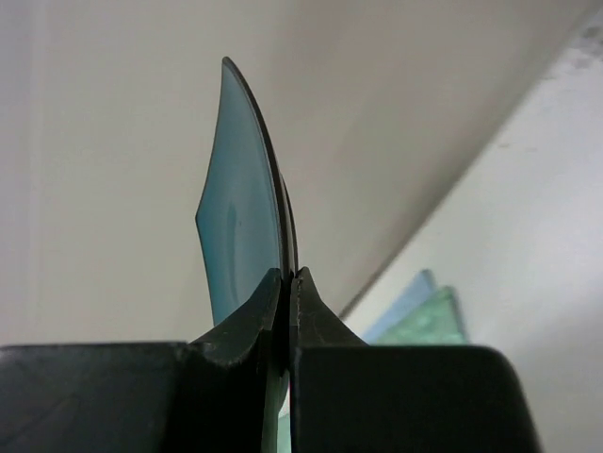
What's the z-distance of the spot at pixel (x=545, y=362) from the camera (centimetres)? 29.8cm
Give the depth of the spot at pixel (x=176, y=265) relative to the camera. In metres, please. 0.677m
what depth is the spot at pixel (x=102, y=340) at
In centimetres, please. 86.5cm
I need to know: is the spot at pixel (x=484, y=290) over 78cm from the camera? nope
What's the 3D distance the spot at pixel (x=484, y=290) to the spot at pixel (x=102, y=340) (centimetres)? 83.8cm
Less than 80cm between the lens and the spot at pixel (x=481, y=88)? yep
